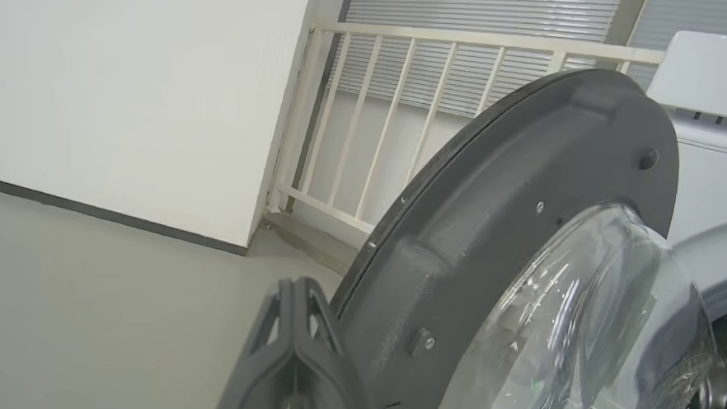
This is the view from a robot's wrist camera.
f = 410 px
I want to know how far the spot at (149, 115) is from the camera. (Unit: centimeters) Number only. 132.9
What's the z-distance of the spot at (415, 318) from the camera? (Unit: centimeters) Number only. 18.3
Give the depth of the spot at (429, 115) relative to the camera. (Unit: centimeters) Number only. 154.6
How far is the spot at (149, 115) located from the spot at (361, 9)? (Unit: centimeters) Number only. 100.2
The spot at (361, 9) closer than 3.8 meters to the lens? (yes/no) yes
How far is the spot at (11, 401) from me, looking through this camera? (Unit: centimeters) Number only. 59.7
